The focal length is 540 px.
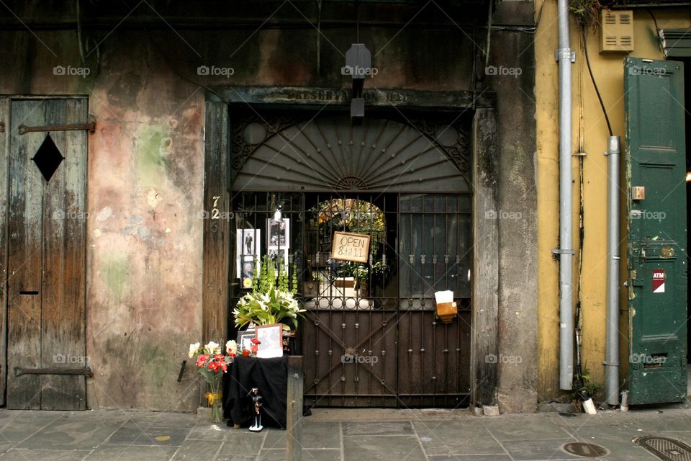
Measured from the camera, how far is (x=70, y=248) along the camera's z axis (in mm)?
6180

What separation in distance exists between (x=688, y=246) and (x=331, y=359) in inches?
266

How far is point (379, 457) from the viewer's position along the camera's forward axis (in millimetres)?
5008

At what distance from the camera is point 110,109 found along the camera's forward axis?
6215 millimetres

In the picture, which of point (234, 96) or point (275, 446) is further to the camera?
point (234, 96)

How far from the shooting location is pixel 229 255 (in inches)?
249

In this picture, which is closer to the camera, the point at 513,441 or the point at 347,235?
the point at 513,441

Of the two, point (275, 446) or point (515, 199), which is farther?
point (515, 199)

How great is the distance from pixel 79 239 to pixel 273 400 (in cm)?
289

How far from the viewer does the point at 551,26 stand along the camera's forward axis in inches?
249

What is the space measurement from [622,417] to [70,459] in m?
5.70

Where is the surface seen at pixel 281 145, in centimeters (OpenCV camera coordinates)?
(-76, -101, 644)

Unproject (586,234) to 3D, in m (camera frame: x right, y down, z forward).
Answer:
(2.82, 0.05, 6.29)

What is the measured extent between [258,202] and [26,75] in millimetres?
3035

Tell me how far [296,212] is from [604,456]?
13.3 ft

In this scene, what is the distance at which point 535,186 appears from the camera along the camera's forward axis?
627cm

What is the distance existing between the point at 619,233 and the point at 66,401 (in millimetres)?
6646

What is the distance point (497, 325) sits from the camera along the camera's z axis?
245 inches

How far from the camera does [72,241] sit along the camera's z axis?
20.3 feet

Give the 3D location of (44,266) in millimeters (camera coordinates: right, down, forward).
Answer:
(-3472, 411, 6199)

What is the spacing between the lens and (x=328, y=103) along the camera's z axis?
244 inches
